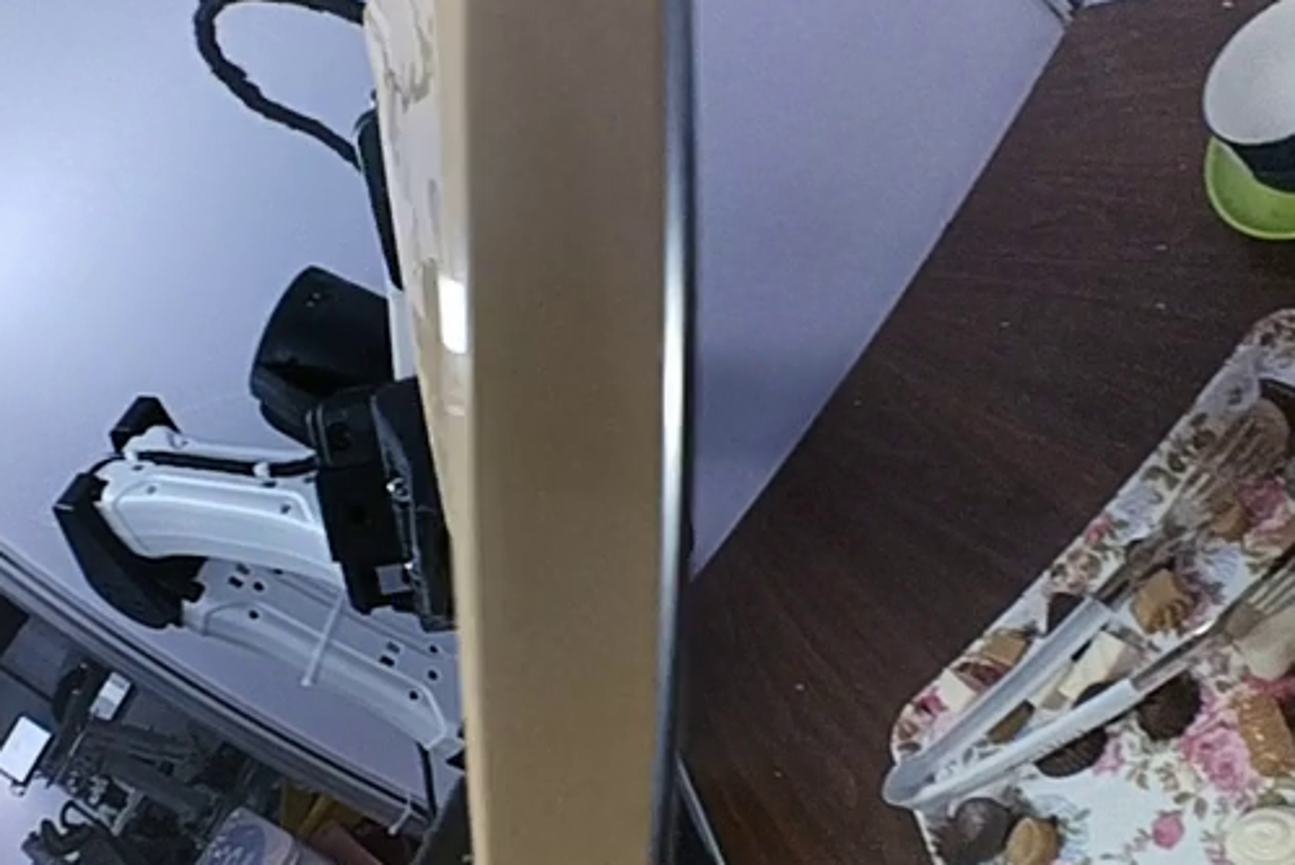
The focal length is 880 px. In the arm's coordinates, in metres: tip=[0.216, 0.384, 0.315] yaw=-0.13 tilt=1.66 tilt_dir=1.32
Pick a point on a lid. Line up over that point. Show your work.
Lid: at (538, 367)
Going straight down, the gripper lands: below the picture
Error right in the picture ≈ 0.048 m
Error up in the picture ≈ -0.026 m (measured in the arm's xy plane; from this camera angle, the point appears above the landing spot)
Picture right, in the arm's axes = (cos(yaw), sin(yaw)) = (cos(-0.13), sin(-0.13)) = (0.992, -0.130)
Picture up, in the arm's axes = (-sin(yaw), cos(yaw)) = (0.130, 0.992)
Move = error right × picture right + error up × picture up = 0.048 × (0.992, -0.130) + (-0.026) × (0.130, 0.992) = (0.044, -0.032) m
New position = tip + move = (0.216, 0.384) + (0.044, -0.032) = (0.260, 0.352) m
Distance to move = √(0.044² + (-0.032)²) = 0.054 m
Lined up before the move (within 0.02 m)? 0.054 ≥ 0.02, so no
